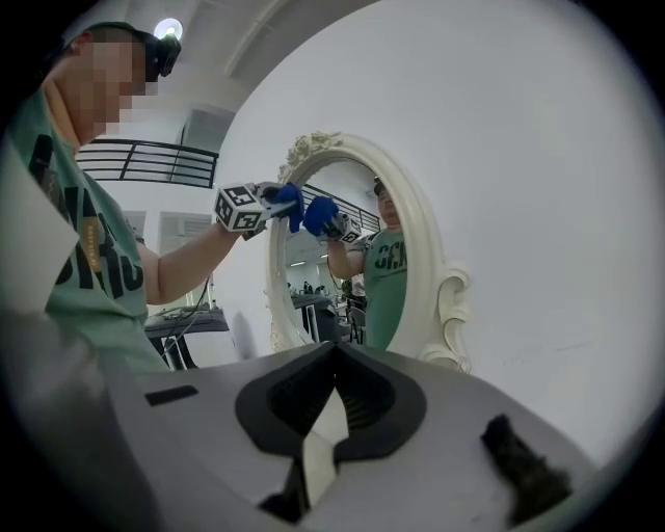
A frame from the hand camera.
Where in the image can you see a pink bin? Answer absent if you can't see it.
absent
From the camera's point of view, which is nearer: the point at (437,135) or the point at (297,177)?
The point at (437,135).
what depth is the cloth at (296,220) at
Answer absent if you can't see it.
41.2 cm.
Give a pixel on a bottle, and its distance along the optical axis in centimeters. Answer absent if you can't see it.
absent
